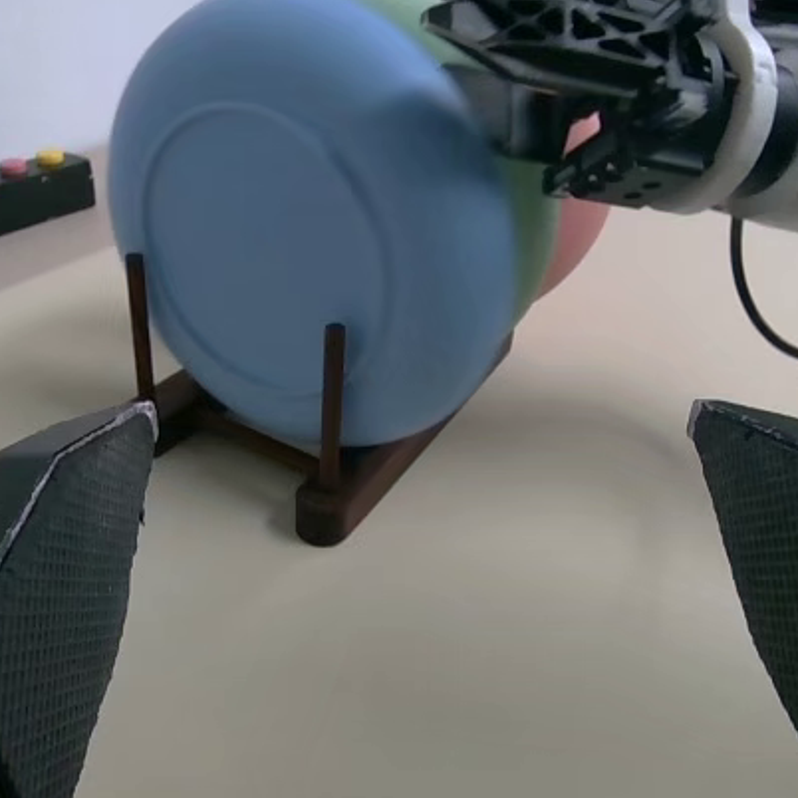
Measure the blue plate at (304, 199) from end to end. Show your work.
Real span: about 17.2 cm
Edges: (206, 3), (419, 429)
Apparent span = sqrt((419 - 206)^2 + (429 - 3)^2) = 476 px
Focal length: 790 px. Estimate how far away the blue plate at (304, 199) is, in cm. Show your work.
Distance = focal length * real span / apparent span = 790 * 17.2 / 476 = 28.5 cm
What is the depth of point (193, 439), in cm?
35.7
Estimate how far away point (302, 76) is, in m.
0.250
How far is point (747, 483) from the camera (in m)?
0.089
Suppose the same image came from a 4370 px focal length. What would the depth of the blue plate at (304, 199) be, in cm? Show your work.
Distance = focal length * real span / apparent span = 4370 * 17.2 / 476 = 157.9 cm
